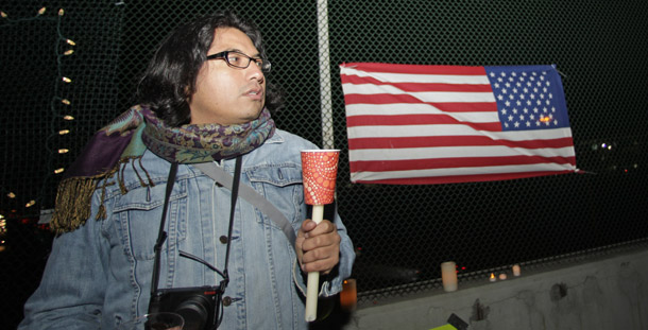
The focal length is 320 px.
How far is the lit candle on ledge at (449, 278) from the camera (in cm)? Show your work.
Endpoints: (448, 261), (450, 292)
Actual size ≈ 33.1 cm
Size in pixels = √((450 - 448)² + (292 - 261)²) = 31 px
Depth = focal length × actual size / size in pixels = 320 × 33.1 / 31 = 341.7 cm
